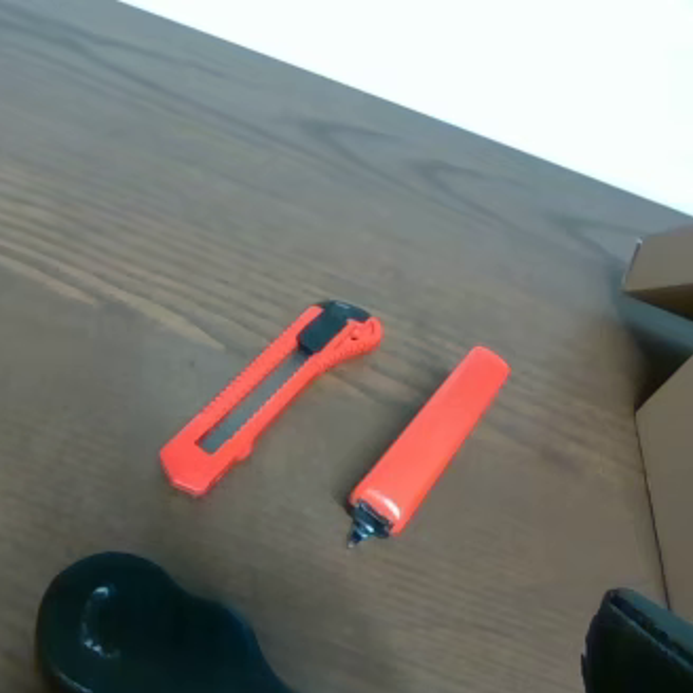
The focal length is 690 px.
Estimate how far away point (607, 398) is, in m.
0.377
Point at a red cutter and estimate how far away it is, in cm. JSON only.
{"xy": [334, 334], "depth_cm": 32.5}
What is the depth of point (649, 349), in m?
0.423
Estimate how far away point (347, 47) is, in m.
0.551
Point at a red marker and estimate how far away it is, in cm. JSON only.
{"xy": [396, 484], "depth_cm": 25.6}
